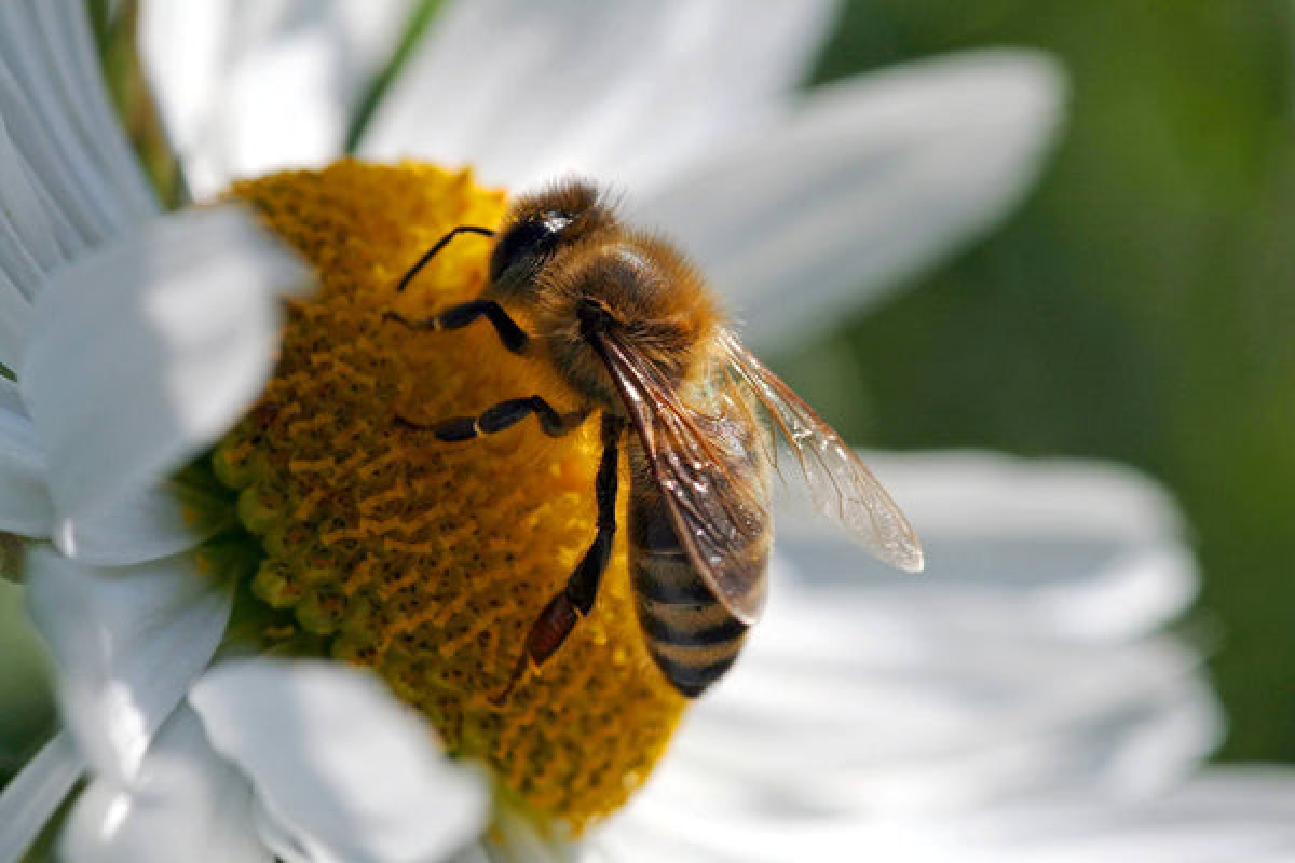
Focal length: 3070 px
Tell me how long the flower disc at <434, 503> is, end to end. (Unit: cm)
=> 1.7 cm.
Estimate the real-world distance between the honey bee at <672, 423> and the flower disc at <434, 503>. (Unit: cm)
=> 0.6 cm.
